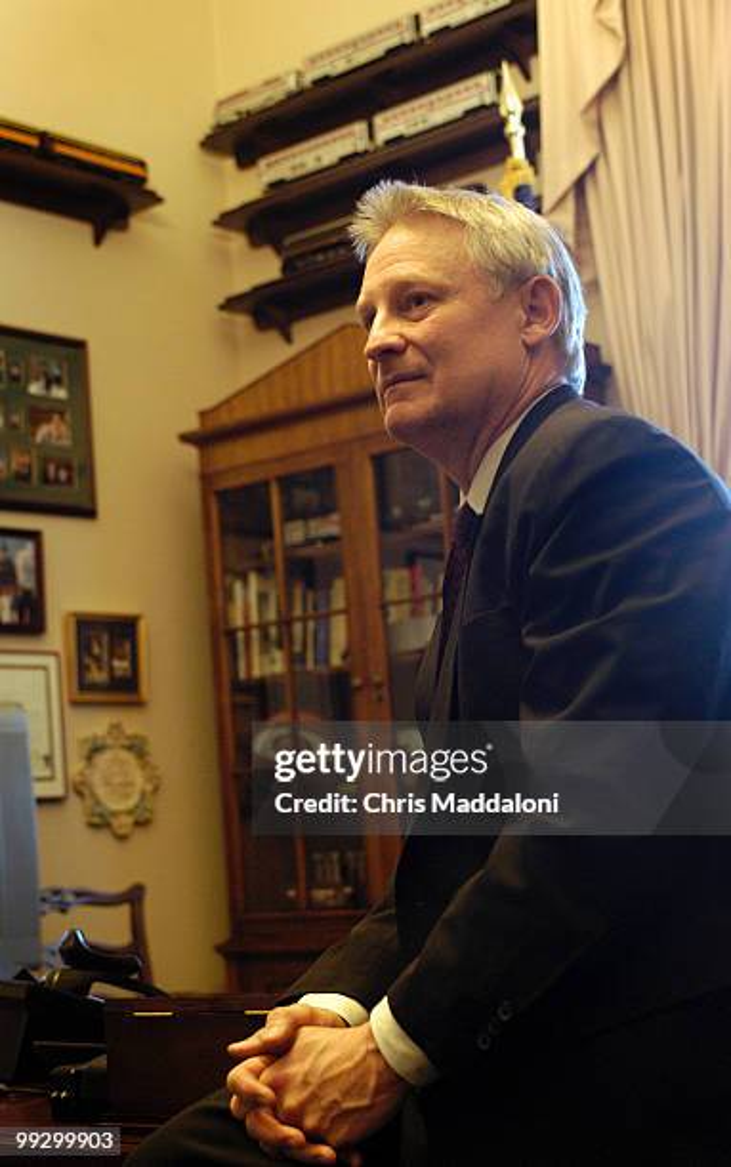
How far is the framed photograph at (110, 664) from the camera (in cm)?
501.6
